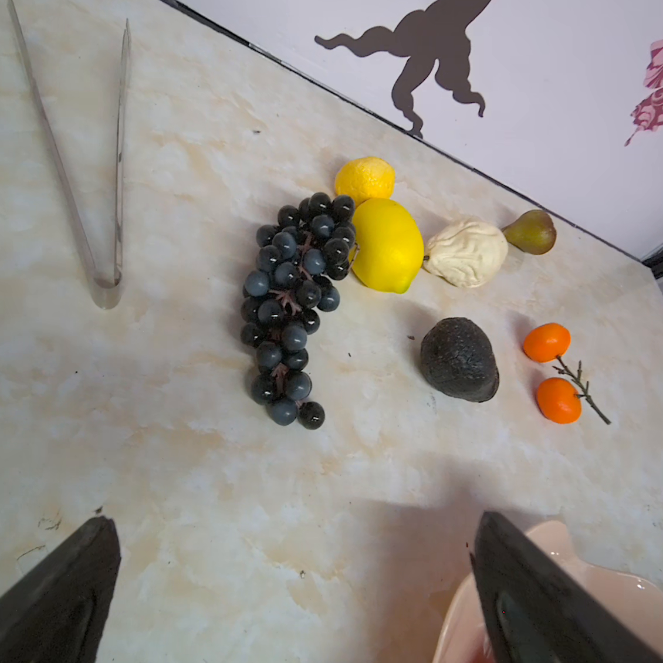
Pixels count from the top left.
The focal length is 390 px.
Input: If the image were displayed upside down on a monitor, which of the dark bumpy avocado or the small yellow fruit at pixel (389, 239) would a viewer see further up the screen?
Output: the dark bumpy avocado
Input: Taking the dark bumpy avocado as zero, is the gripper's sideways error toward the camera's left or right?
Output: left
